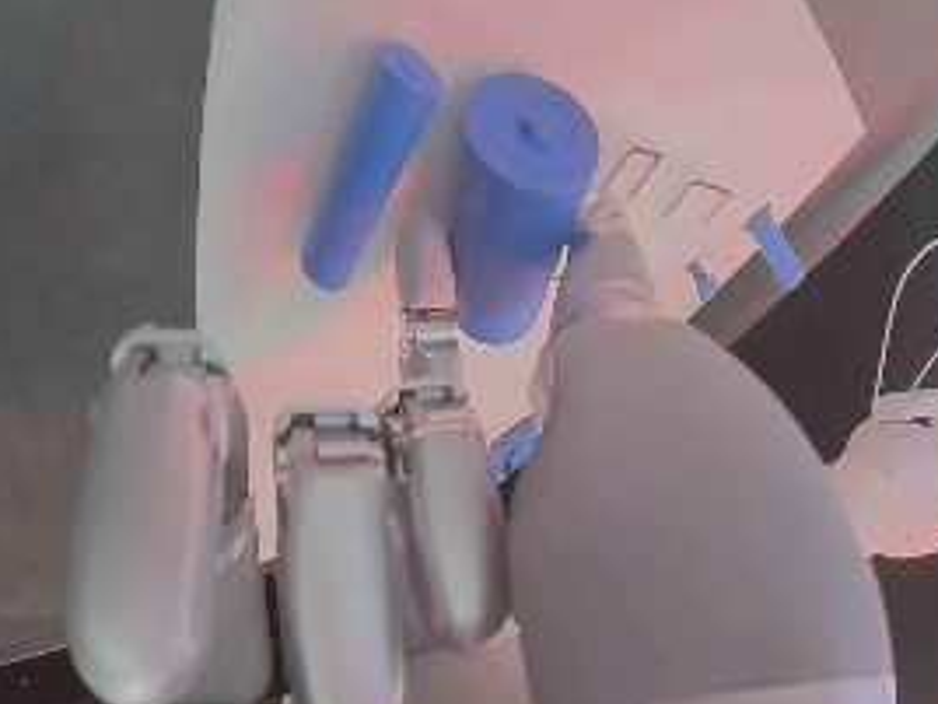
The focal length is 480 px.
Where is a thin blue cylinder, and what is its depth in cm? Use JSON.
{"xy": [372, 162], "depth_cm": 8.8}
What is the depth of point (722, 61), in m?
0.140
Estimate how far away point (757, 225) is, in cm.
25.3
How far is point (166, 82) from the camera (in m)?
0.067
